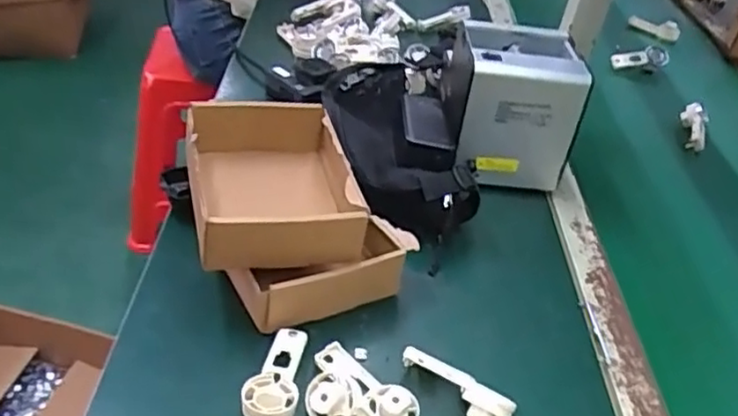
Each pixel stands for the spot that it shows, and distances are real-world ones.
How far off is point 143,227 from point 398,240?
1.172 metres

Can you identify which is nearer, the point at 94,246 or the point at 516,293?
the point at 516,293

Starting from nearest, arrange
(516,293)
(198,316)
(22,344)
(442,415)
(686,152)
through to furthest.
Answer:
(442,415) → (198,316) → (516,293) → (686,152) → (22,344)

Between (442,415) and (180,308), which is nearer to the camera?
(442,415)

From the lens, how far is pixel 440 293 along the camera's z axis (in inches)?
25.52

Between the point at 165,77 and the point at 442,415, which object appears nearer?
the point at 442,415

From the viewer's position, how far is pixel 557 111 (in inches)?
28.66

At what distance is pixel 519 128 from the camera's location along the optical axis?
73.6 cm

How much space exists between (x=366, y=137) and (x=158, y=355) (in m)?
0.336

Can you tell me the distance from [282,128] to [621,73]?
0.731 m

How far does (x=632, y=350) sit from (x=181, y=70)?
3.532ft

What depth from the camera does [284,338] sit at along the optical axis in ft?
1.798

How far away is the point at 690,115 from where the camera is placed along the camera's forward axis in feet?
3.292

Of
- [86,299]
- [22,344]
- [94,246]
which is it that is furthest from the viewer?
[94,246]

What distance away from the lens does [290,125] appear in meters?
0.673

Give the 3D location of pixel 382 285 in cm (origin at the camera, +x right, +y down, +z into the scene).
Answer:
(1.2, 6.7, 60.2)

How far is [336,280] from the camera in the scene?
1.854 feet

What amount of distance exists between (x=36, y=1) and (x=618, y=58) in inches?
69.53

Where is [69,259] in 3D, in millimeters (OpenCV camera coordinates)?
(-703, 121, 1617)

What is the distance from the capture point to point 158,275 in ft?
2.009

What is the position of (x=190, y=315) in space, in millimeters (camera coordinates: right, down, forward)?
(-152, 91, 587)

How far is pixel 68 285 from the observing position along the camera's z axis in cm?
153.1

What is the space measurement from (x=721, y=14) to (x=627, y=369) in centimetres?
130.6
